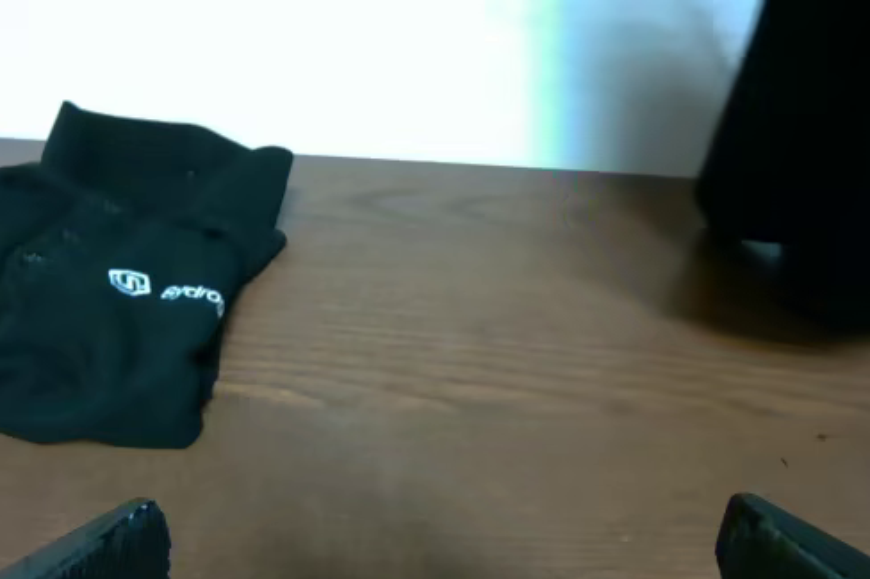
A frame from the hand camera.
TCP to the black fabric garment at (49,287) along tool axis (centimetres) ... 22.6
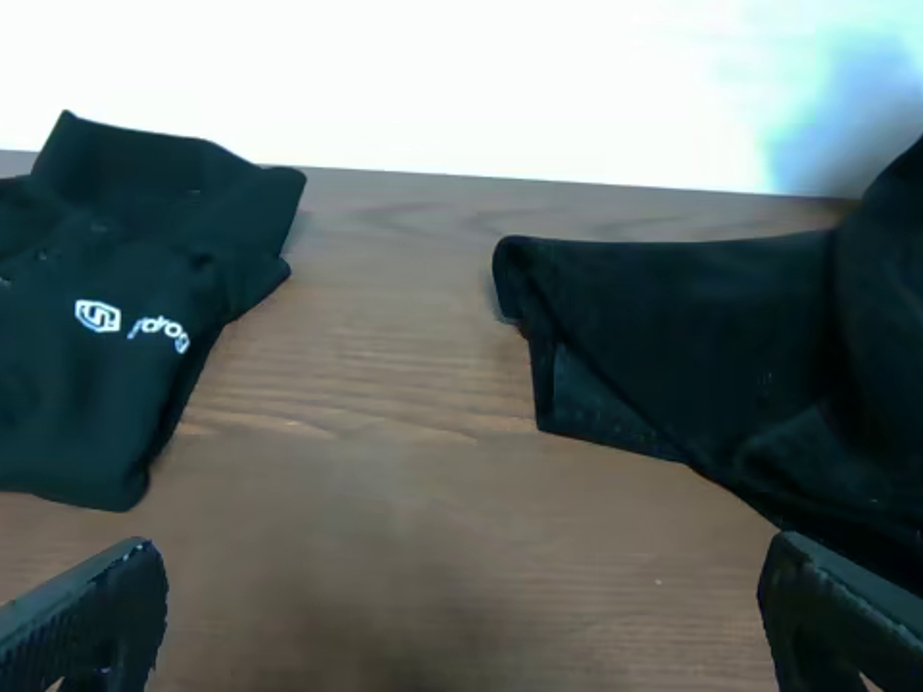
TCP to the black fabric garment at (33,304) along tool axis (centimetres) ... 23.0
